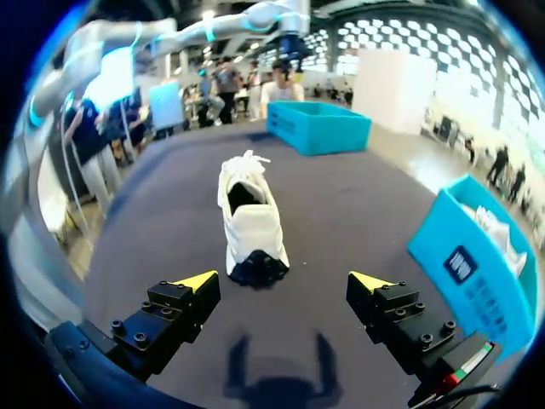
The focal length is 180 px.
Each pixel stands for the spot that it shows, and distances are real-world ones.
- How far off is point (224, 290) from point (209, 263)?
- It's about 2.1 in.
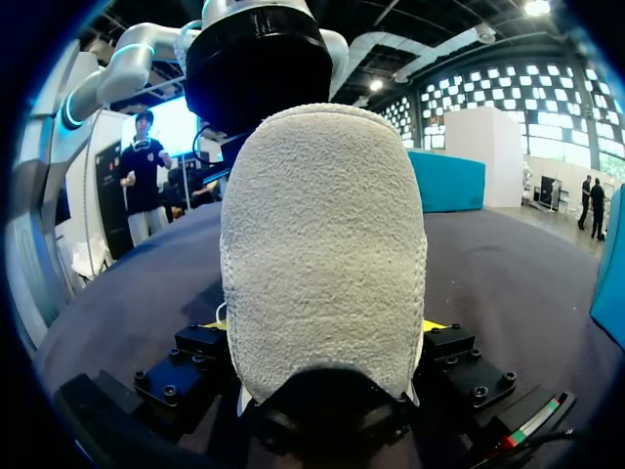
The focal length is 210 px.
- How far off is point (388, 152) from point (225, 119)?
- It's about 3.6 in.
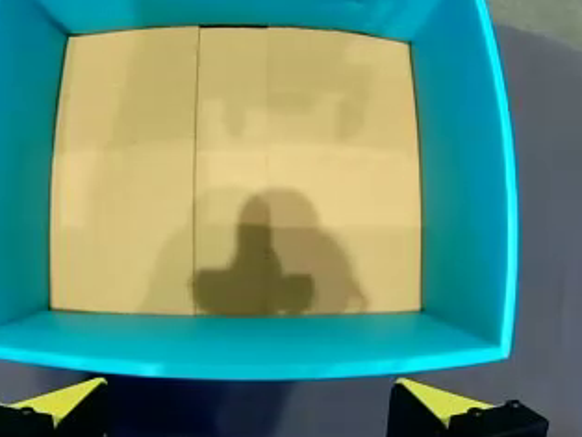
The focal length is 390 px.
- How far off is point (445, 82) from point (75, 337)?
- It's about 13.8 in.
